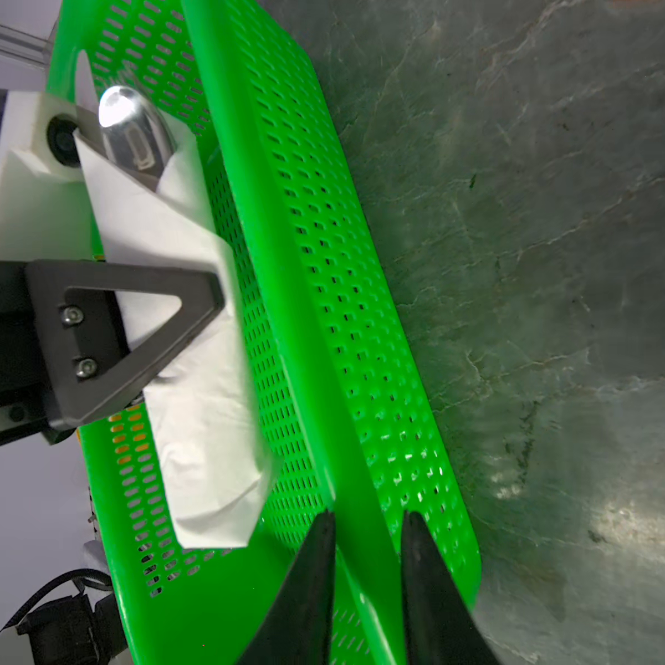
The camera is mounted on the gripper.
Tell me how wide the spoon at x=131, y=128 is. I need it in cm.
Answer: roughly 3.6 cm
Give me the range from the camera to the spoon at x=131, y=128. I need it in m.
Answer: roughly 0.146 m
